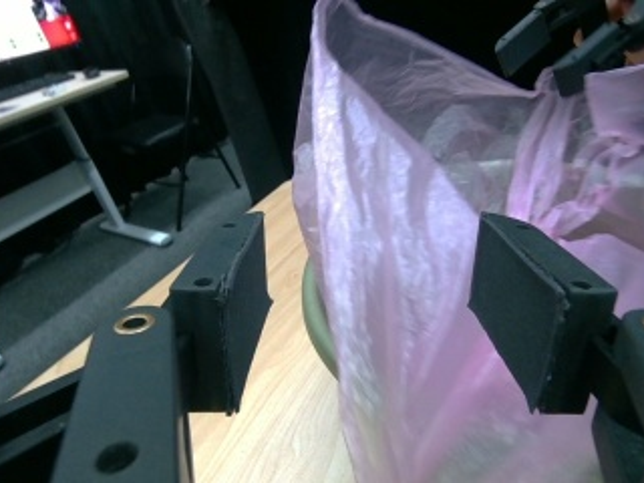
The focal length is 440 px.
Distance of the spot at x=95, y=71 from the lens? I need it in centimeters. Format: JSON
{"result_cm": 173.2}

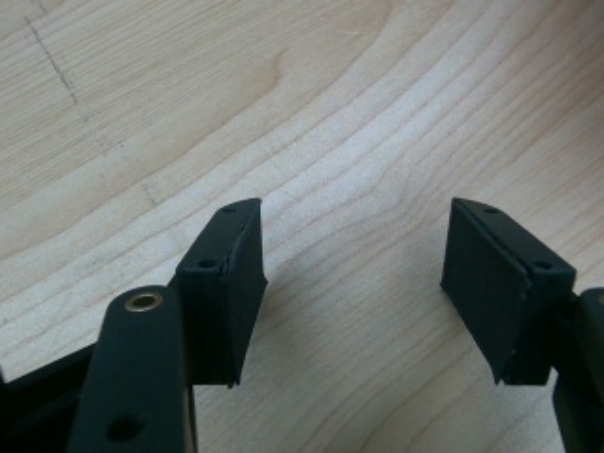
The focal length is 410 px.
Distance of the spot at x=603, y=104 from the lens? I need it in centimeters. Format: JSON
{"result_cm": 12.5}

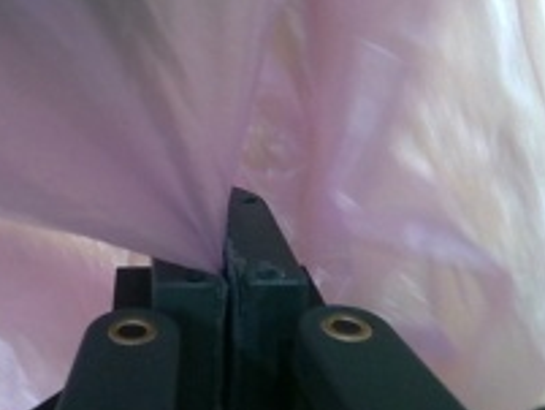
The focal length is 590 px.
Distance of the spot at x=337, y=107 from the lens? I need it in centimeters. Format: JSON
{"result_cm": 10.6}

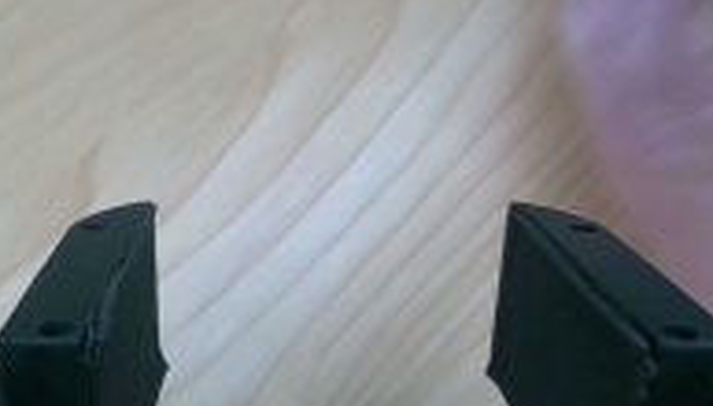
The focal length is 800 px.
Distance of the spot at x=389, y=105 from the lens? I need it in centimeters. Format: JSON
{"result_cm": 17.3}

